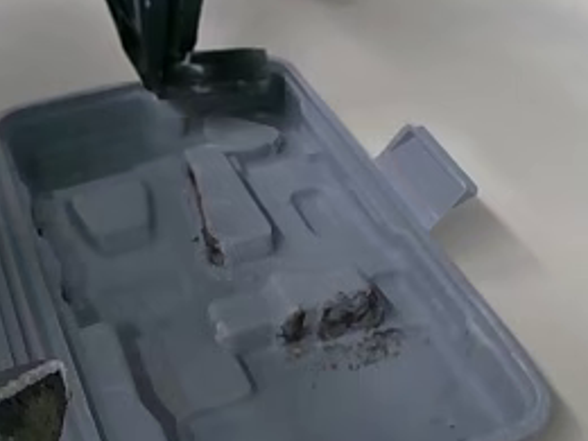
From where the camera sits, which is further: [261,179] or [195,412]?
[261,179]

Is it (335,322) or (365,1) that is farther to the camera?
(365,1)

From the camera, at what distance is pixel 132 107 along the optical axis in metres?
0.34

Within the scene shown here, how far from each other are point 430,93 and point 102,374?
0.648 ft

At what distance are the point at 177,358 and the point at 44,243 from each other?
6.5 centimetres

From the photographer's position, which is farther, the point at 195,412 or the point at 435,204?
the point at 435,204

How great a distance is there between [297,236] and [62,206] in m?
0.08

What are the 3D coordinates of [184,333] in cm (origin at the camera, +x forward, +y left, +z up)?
(26.7, 3.3, -3.4)

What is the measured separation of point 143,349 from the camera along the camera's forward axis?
262 mm

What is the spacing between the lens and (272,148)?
1.092ft

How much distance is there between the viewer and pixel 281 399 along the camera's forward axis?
0.25 meters

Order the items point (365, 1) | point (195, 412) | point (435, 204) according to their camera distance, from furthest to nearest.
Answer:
1. point (365, 1)
2. point (435, 204)
3. point (195, 412)

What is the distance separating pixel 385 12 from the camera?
432mm

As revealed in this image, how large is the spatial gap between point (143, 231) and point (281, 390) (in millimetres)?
81

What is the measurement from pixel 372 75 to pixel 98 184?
5.27 inches

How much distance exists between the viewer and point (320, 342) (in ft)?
0.87

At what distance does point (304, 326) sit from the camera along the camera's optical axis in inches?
10.49

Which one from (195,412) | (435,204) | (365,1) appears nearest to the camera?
(195,412)

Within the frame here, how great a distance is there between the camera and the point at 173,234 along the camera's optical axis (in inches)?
11.87

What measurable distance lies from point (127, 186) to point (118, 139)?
29 millimetres

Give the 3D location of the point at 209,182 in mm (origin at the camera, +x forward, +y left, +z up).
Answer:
(311, 29, 13)

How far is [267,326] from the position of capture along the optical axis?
0.27m

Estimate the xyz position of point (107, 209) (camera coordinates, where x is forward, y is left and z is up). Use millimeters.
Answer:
(307, 64, 4)
